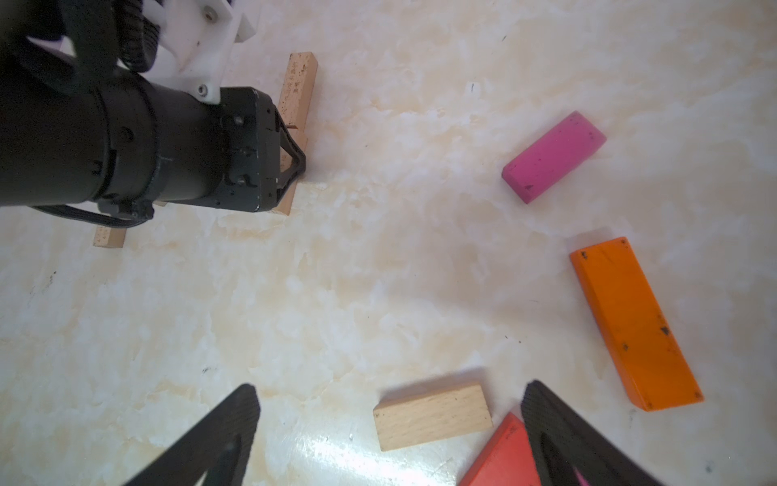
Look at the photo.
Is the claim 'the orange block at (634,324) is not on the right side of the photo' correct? No.
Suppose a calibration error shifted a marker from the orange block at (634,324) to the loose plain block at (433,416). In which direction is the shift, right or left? Left.
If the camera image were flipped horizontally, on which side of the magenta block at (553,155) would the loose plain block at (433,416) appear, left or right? Right.
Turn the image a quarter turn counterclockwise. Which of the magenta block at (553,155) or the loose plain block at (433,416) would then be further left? The magenta block.
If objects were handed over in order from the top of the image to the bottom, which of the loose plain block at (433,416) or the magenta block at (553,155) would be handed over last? The loose plain block.
